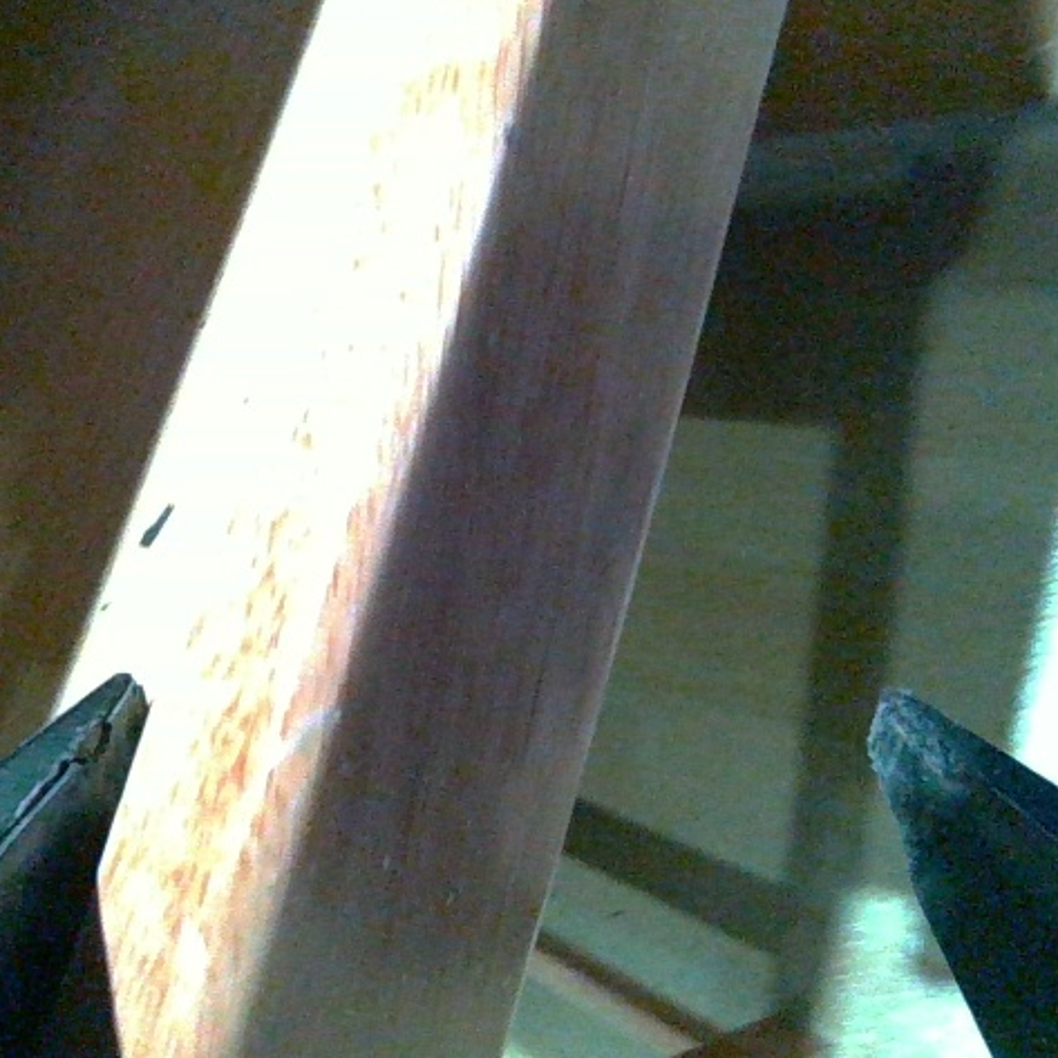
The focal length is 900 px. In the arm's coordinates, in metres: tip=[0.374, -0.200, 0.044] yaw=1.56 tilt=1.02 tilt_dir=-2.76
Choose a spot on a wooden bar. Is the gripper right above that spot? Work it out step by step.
Wooden bar: pixel (459, 544)
Where the gripper would land: (513, 721)
Gap right in the picture ≈ 0.008 m, after correcting for the viewing angle (in raw pixels, the point is left of the landing spot)
Gap up in the picture ≈ 0.011 m
Picture right, in the arm's axes = (cos(yaw), sin(yaw)) = (cos(1.56), sin(1.56)) = (0.011, 1.000)
Picture up, in the arm's axes = (-sin(yaw), cos(yaw)) = (-1.000, 0.011)
Move = gap right × picture right + gap up × picture up = 0.008 × (0.011, 1.000) + 0.011 × (-1.000, 0.011) = (-0.011, 0.008) m
Target = tip + move = (0.374, -0.200) + (-0.011, 0.008) = (0.363, -0.192) m
Length of the move = √((-0.011)² + 0.008²) = 0.014 m
Lined up (within 0.02 m)? 0.014 < 0.02, so yes
